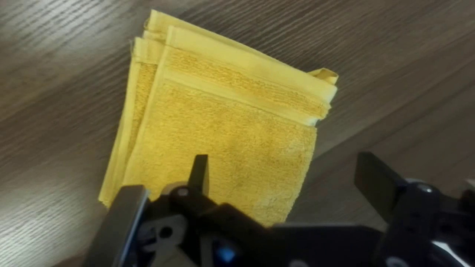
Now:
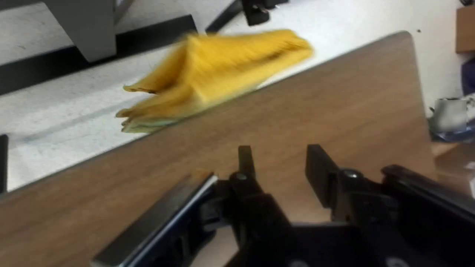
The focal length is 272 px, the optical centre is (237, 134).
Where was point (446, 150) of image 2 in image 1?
out of view
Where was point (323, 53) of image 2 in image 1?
out of view
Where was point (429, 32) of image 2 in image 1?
out of view
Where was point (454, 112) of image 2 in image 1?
out of view
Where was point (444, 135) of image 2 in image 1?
out of view
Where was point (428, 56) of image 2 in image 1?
out of view
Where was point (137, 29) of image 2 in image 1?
out of view
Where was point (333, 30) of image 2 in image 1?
out of view
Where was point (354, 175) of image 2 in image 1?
on the gripper
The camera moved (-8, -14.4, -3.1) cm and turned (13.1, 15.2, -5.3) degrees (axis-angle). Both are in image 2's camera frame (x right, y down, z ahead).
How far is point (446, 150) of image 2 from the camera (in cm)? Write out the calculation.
Same point in image 1: out of view, so can't triangulate
Depth by eye ≈ 143.2 cm
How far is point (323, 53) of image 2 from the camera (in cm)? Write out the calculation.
Same point in image 1: out of view, so can't triangulate
Depth by eye ≈ 115.4 cm
